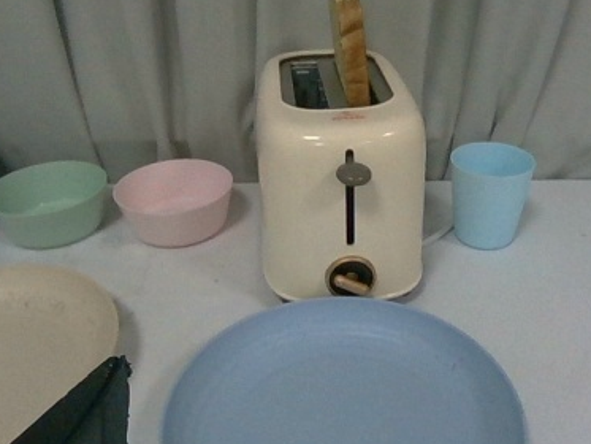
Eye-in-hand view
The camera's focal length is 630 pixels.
**Question:** How distant is the blue plate at pixel 343,433 from the gripper fingertips? A rough figure will do.
**Answer:** Roughly 13 inches.

**Question:** if the hand moves 19 inches straight ahead, does it still fall short of the cream toaster
**Answer:** No.

